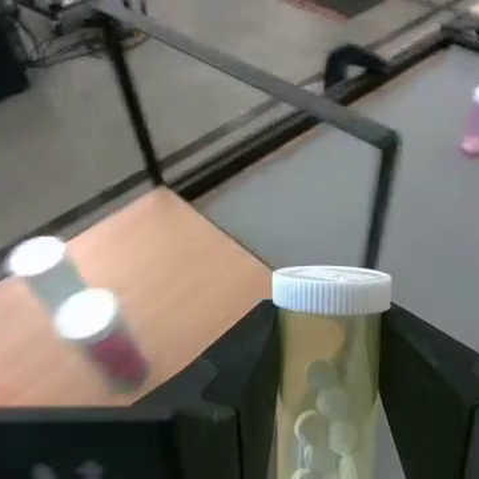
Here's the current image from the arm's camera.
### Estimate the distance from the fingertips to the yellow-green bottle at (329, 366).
approx. 2.0 cm

